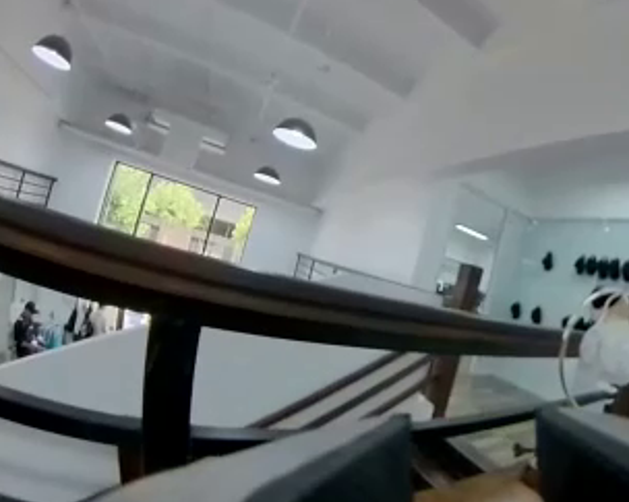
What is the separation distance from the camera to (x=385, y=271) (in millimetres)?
3702

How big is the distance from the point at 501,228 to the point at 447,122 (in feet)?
5.90

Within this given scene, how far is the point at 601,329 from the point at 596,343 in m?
0.03

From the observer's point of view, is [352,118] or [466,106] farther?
[352,118]

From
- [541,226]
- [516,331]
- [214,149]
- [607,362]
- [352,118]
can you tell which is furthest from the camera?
[214,149]

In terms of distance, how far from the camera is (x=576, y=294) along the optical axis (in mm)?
2777

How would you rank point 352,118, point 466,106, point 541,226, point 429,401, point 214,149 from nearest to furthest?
point 429,401, point 466,106, point 541,226, point 352,118, point 214,149

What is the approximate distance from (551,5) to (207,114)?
221.45 inches

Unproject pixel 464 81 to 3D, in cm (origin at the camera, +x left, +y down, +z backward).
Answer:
(-143.9, -187.2, -285.8)

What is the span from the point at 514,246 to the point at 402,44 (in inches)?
122.21

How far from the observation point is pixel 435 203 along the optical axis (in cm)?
323.9

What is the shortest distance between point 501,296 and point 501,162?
226.6 cm

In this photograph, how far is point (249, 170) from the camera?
20.479ft

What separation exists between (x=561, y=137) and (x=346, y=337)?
2080mm

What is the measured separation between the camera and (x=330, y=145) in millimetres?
5944

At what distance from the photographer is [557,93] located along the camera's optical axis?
1639mm

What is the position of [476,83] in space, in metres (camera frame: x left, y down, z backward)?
(-1.470, -1.741, -2.636)

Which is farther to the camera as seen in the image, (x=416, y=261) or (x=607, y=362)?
(x=416, y=261)

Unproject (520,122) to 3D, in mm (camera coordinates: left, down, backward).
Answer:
(-1484, -1045, -1946)

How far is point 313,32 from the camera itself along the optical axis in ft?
11.98

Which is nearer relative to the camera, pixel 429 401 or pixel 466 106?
pixel 429 401

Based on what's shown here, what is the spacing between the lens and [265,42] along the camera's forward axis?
4.03m

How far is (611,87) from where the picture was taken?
120.5 centimetres
